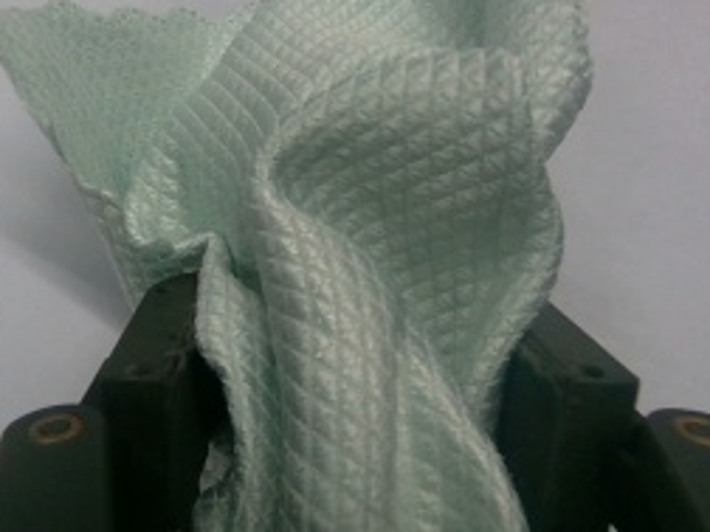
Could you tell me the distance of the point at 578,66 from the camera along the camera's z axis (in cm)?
7.9

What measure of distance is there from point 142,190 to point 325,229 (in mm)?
33

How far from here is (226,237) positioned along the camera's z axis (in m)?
0.086

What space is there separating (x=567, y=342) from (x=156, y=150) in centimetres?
6.4

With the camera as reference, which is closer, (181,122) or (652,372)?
(181,122)

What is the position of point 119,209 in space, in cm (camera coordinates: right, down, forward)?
(-3.4, -0.8, 8.5)

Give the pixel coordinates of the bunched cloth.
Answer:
[364,161]

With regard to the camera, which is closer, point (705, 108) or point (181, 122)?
point (181, 122)

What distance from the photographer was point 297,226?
7.1cm

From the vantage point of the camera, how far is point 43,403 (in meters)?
0.104

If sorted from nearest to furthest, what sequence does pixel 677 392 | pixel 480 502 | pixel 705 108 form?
pixel 480 502
pixel 677 392
pixel 705 108

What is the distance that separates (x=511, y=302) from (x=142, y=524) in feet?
0.168

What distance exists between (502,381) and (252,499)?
0.034 meters

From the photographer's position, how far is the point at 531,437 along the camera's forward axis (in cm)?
7.4

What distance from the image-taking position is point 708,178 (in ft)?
0.446

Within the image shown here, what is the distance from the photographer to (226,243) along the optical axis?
0.280 ft

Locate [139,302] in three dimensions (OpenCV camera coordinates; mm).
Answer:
(-30, 5, 82)

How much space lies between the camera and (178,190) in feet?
0.296
